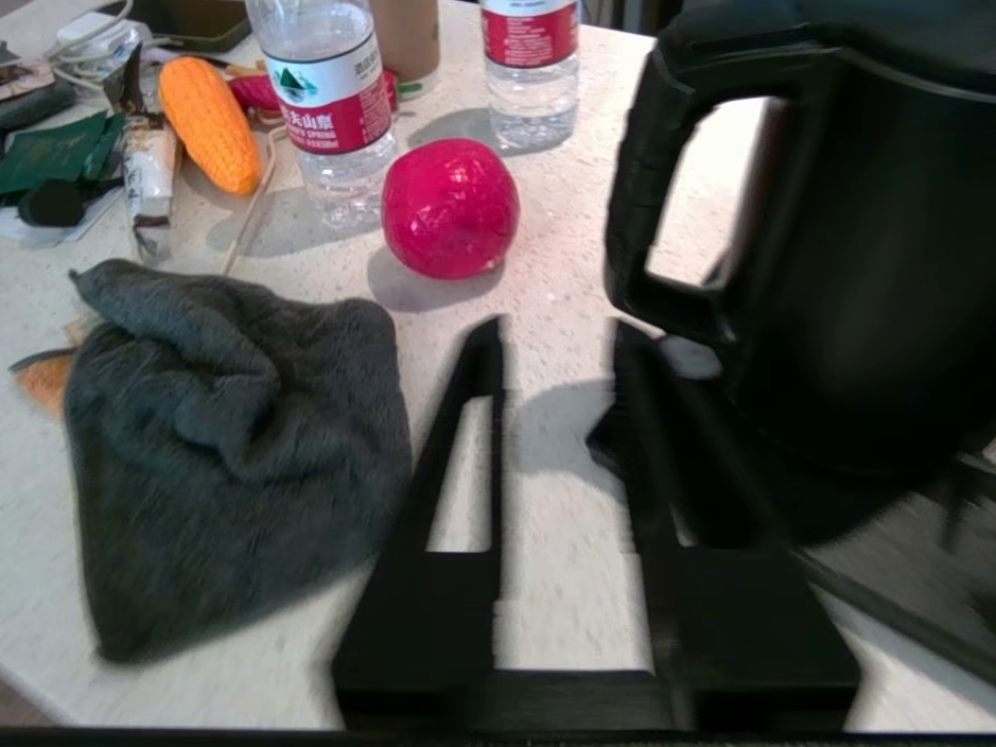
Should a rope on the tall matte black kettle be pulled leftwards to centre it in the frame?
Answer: yes
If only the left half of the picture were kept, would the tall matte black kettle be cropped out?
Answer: yes
